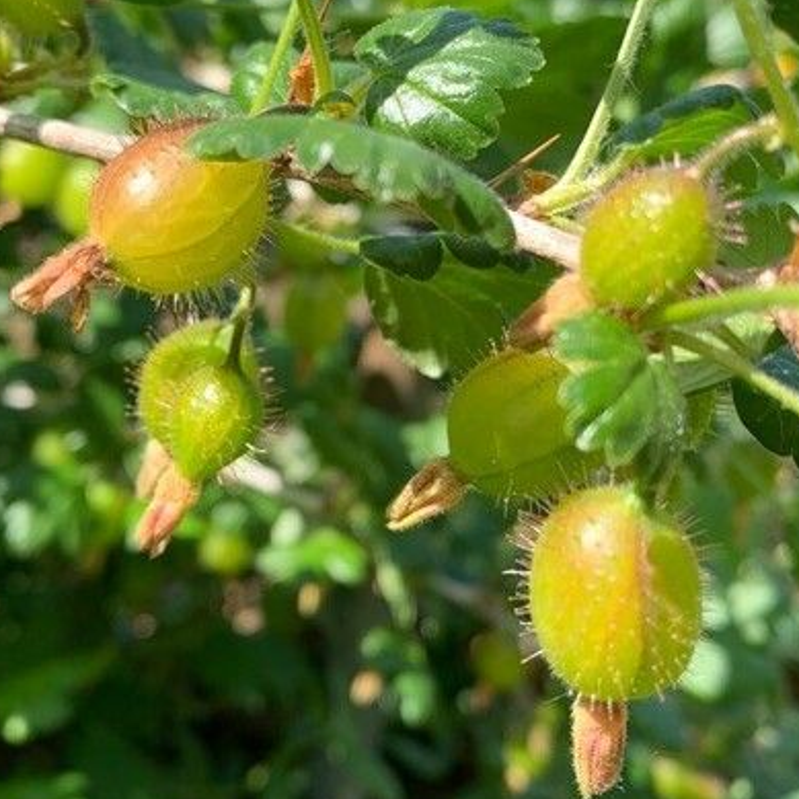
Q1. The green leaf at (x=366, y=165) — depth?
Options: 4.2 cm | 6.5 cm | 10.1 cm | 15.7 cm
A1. 15.7 cm

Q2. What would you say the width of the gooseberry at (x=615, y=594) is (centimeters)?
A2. 1.2 cm

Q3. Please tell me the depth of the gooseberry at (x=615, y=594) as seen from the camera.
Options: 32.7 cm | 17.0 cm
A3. 17.0 cm

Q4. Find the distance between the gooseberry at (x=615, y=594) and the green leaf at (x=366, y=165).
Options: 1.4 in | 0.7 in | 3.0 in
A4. 1.4 in

